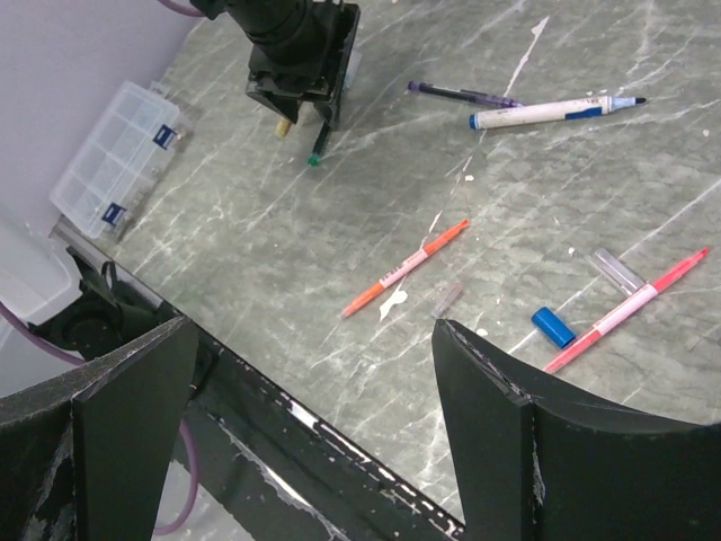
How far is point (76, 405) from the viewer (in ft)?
0.263

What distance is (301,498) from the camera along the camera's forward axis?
16.49 inches

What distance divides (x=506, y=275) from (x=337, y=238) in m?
0.168

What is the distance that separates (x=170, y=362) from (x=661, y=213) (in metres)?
0.378

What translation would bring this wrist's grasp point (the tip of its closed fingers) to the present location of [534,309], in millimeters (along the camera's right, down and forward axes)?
(150, 13, 244)

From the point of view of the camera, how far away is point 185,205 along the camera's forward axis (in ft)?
1.962

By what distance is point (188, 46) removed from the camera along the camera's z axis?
70.1 centimetres

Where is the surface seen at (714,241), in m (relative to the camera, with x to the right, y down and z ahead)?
(0.250, -0.020, 0.358)

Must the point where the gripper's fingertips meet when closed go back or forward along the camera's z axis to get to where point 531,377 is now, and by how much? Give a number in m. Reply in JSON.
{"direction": "back", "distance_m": 0.052}

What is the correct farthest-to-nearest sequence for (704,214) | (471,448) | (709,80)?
(709,80) → (704,214) → (471,448)

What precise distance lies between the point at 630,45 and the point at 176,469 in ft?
1.879

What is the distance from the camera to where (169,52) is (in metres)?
0.725

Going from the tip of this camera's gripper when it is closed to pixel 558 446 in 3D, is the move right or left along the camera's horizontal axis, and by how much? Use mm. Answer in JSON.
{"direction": "right", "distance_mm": 42}

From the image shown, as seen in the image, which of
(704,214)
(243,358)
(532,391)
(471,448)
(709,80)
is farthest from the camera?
(243,358)

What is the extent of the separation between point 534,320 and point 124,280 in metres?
0.486

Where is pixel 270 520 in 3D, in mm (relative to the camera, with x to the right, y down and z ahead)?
(-79, 218, 422)

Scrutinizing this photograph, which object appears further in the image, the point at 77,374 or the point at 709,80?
the point at 709,80

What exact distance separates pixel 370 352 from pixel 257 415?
0.420ft

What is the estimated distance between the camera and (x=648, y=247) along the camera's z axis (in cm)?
37.3

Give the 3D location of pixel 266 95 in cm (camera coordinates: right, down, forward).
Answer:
(-9.4, -17.3, 47.7)

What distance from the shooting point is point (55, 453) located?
0.240 ft

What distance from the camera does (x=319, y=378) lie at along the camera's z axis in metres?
0.450

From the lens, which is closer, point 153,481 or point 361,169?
point 153,481

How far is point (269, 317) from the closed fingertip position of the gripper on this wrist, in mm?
356

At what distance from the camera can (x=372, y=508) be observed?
1.291 ft

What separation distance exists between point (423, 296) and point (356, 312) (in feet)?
0.211
